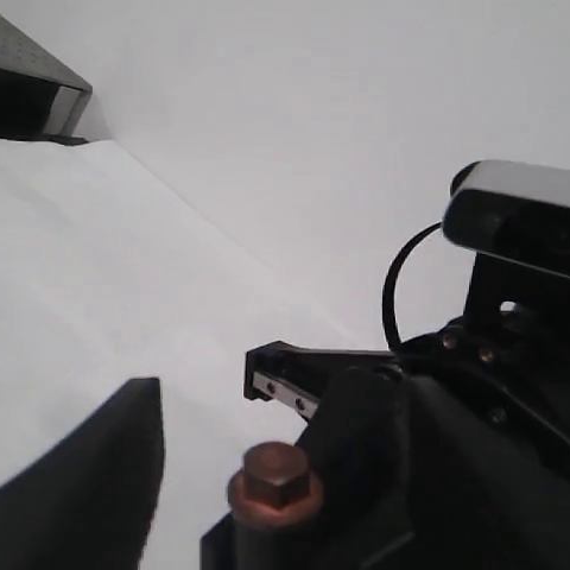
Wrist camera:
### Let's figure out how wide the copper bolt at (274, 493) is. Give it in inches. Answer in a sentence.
It's about 0.8 inches across.

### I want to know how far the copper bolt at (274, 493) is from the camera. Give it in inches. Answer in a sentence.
I'd estimate 4.6 inches.

